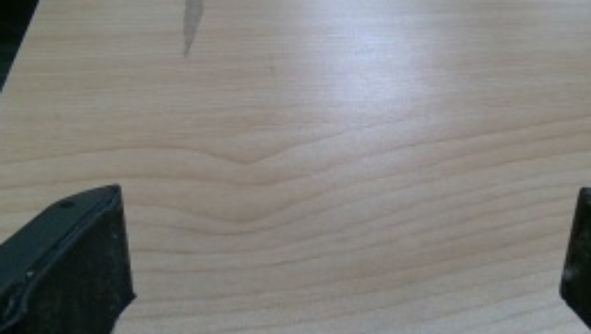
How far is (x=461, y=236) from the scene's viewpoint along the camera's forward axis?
0.527 ft

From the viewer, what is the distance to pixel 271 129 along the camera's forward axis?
19.9 cm

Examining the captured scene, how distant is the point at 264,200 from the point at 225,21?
12.3 cm

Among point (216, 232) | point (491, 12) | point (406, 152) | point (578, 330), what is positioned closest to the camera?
point (578, 330)

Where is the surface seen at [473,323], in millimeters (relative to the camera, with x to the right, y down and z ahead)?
(51, 45, 139)

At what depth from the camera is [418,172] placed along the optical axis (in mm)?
181

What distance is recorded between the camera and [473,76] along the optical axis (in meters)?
0.22

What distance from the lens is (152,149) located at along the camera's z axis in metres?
0.19

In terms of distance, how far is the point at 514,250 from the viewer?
0.16 metres

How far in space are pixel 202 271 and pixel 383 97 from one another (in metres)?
0.11

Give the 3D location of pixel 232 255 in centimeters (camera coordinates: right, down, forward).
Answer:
(-2.0, 2.8, 15.7)

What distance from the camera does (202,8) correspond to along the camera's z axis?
10.57 inches

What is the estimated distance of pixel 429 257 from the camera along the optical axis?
155 millimetres

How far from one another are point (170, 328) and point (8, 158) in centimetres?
10.1

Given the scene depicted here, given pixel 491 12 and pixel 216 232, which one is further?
pixel 491 12

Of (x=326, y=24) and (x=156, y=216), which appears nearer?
(x=156, y=216)

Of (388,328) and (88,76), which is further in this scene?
(88,76)

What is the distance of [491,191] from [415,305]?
0.06 meters

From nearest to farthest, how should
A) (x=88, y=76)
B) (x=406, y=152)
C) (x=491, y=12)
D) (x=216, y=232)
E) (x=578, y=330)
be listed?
1. (x=578, y=330)
2. (x=216, y=232)
3. (x=406, y=152)
4. (x=88, y=76)
5. (x=491, y=12)

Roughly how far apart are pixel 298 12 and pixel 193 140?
106 mm

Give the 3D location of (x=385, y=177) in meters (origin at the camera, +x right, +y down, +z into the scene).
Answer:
(0.033, 0.004, 0.180)

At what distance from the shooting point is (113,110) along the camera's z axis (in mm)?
208

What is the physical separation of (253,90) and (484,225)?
0.11 metres
